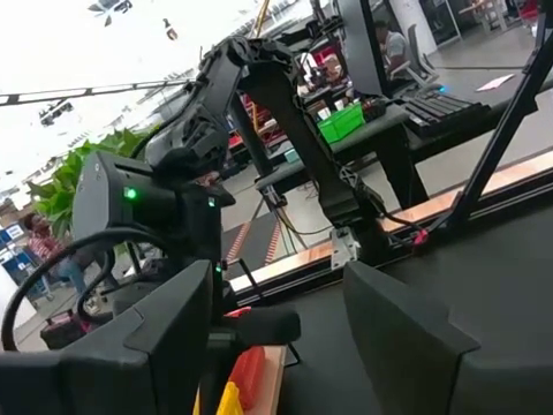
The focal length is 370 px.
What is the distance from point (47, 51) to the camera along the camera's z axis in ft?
11.488

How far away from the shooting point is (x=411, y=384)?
0.241 feet

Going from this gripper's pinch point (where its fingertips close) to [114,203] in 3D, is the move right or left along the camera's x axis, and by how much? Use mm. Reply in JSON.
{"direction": "left", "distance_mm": 120}

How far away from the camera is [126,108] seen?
13.213 feet

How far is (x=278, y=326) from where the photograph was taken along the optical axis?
29.1cm

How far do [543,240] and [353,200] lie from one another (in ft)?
0.846

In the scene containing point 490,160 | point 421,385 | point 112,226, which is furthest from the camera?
point 490,160

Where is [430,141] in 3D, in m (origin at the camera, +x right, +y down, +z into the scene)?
(0.388, -0.168, 0.983)

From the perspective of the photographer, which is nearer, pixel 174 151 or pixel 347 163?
pixel 174 151

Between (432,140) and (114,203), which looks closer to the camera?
(114,203)

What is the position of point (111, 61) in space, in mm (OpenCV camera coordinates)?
(-1723, -1517, 3747)

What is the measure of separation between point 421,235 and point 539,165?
225mm

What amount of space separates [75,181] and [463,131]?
2.881 ft

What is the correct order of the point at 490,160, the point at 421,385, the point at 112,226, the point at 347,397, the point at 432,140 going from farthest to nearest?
the point at 432,140 → the point at 490,160 → the point at 347,397 → the point at 112,226 → the point at 421,385

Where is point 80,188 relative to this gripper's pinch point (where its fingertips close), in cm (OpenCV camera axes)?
(-16.2, -3.6, 18.3)

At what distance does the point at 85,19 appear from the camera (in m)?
3.561

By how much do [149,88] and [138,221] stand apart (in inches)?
162.90

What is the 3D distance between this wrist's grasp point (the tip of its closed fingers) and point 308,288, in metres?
0.621

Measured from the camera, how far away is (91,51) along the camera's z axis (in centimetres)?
366.5

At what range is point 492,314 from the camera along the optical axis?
457 mm

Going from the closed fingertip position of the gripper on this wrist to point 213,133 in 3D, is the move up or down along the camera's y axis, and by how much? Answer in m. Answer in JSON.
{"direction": "up", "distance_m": 0.090}

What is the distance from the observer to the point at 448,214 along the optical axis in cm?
64.2

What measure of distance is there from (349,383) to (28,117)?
4512 mm

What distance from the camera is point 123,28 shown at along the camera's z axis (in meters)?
3.681

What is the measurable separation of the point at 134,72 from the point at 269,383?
4.042 meters

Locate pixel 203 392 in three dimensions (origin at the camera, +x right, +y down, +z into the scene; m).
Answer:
(-0.059, 0.149, 0.293)

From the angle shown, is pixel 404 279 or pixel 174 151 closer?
pixel 174 151
